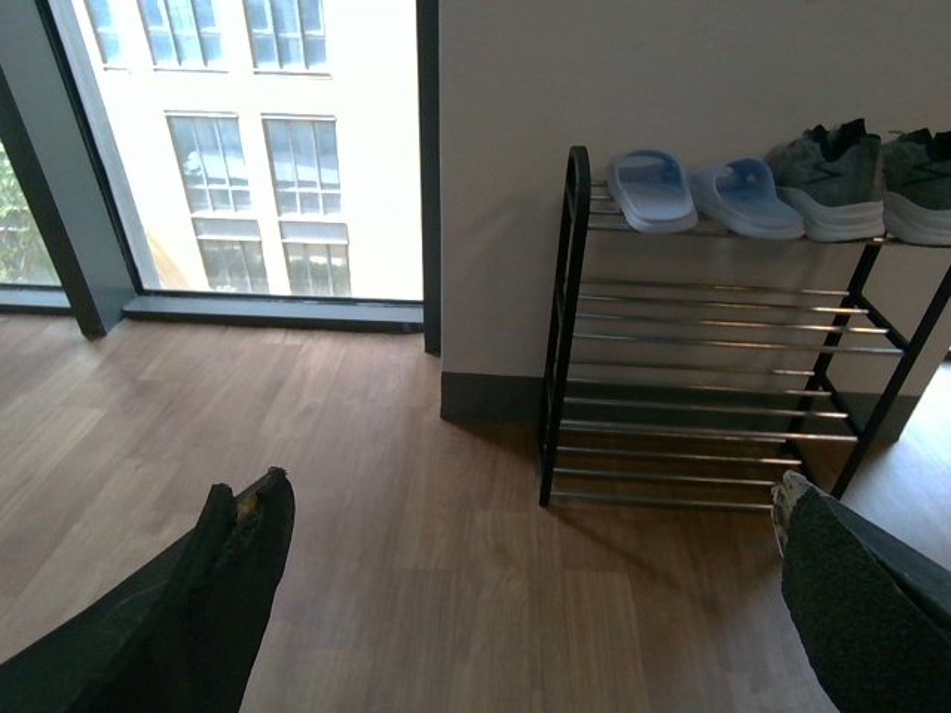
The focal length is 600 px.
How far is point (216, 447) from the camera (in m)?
1.091
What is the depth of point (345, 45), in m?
1.243
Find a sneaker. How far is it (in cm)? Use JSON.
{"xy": [826, 174], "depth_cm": 70.2}
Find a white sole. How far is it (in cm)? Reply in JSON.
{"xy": [913, 223], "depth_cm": 67.8}
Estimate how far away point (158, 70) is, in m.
1.303
